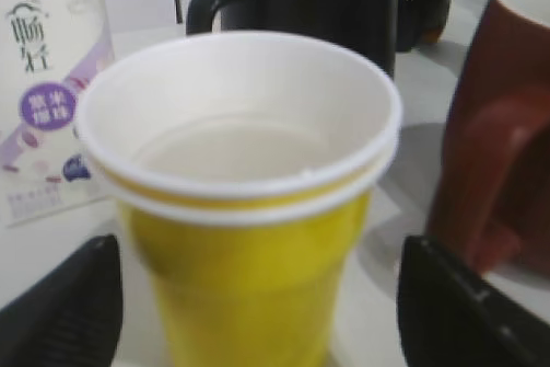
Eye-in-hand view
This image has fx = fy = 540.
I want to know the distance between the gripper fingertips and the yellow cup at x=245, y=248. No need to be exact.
It measures 23 millimetres.

